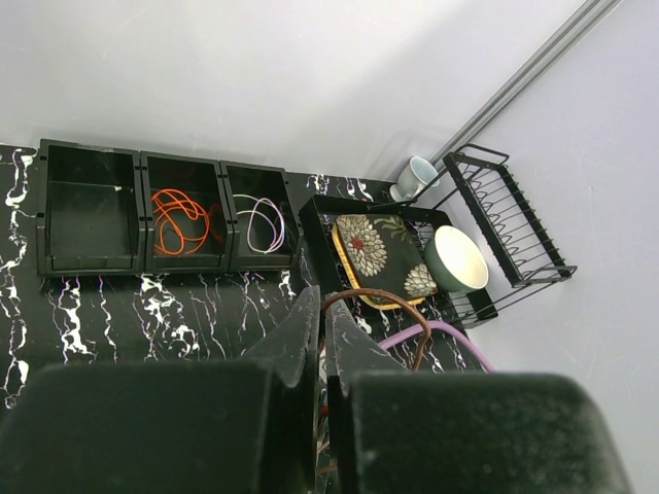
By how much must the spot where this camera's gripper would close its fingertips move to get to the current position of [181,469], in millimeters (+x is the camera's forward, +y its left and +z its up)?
(-112, 12, -1)

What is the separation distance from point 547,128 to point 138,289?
2.554 ft

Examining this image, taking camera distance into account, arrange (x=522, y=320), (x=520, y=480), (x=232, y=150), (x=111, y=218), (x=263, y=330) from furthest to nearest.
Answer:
(x=522, y=320) → (x=232, y=150) → (x=111, y=218) → (x=263, y=330) → (x=520, y=480)

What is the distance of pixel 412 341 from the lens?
766mm

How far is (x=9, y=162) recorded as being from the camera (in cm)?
56.8

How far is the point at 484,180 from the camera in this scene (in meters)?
0.88

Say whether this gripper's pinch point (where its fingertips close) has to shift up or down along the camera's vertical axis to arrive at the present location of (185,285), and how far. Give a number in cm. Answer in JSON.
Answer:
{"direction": "down", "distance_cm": 3.3}

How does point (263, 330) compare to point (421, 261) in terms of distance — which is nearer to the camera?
point (263, 330)

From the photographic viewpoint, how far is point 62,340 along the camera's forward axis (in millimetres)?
489

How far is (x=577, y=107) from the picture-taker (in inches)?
28.56

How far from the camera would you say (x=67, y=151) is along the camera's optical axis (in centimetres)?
54.5

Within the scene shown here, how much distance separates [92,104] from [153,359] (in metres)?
0.37

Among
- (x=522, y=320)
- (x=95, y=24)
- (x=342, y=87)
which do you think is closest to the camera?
(x=95, y=24)

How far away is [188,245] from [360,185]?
44.8 cm

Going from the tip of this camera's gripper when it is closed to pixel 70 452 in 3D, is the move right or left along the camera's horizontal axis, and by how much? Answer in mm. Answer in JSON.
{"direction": "left", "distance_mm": 18}

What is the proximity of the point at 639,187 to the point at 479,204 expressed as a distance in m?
0.26

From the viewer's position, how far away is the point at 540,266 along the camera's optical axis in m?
0.78

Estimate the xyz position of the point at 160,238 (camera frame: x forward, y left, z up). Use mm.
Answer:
(614, 262, 19)

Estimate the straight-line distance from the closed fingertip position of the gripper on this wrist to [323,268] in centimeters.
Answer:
56.9

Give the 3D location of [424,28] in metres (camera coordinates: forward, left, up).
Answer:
(0.625, -0.147, 0.350)

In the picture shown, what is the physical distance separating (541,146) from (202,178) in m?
0.64

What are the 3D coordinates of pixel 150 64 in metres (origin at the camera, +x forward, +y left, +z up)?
(0.537, 0.243, 0.252)

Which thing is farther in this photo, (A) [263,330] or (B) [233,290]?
(B) [233,290]

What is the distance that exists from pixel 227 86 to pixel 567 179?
625 mm

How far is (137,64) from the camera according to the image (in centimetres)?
53.1

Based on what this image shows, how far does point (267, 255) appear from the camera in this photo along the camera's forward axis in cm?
64.9

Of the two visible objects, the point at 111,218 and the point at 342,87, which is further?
the point at 342,87
